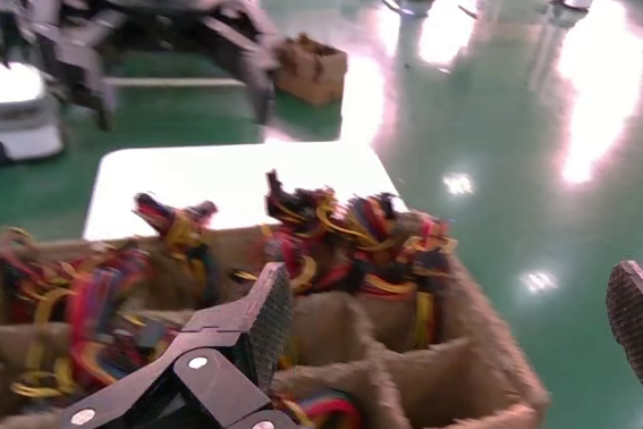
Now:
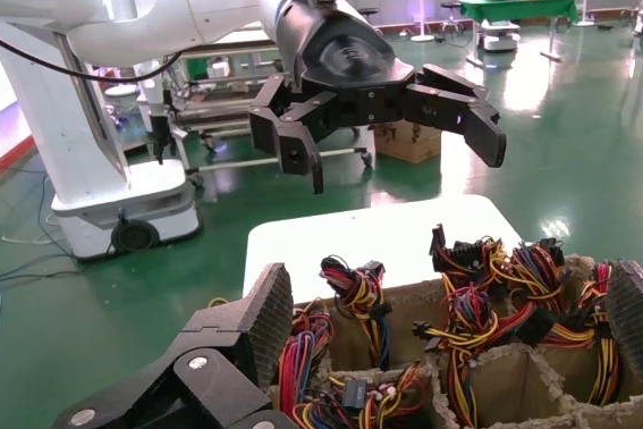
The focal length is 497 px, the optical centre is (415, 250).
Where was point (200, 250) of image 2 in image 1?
[62, 174]
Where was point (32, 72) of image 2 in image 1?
out of view
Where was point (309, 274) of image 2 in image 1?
hidden
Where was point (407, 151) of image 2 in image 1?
[307, 90]
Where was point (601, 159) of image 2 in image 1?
[501, 121]
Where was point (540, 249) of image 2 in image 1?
[373, 201]
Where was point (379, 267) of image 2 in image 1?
[210, 207]
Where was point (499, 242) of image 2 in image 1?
[330, 191]
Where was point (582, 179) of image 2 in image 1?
[481, 139]
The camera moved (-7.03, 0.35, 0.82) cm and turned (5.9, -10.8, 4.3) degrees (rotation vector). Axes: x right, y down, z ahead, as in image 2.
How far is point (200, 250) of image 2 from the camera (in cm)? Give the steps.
Same point in image 1: (62, 174)
Lens distortion: small
Corrected for the turn = (62, 174) rotated by (-5.9, 10.8, -4.3) degrees = (187, 251)
Shift in x = 187 - 200 = -13 px
Pixels from centre = 187 - 415 = -228 px
Depth = (focal length × move right - pixels from centre × move ahead) / shift = (497 × (-7.03) - (-228) × 0.82) / (-13) = (-3493.91 - (-186.96)) / (-13) = -3306.95 / (-13) = 254.4 cm
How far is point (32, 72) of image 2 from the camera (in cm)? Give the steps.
Same point in image 1: out of view, so can't triangulate
Depth ≈ 191.9 cm
